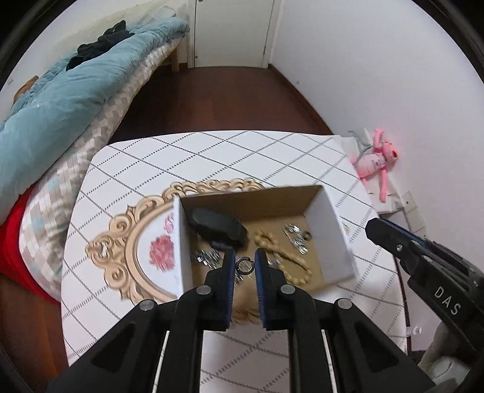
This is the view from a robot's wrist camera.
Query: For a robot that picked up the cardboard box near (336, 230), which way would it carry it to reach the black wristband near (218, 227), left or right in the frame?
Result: left
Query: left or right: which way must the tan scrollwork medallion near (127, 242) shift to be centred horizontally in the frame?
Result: right
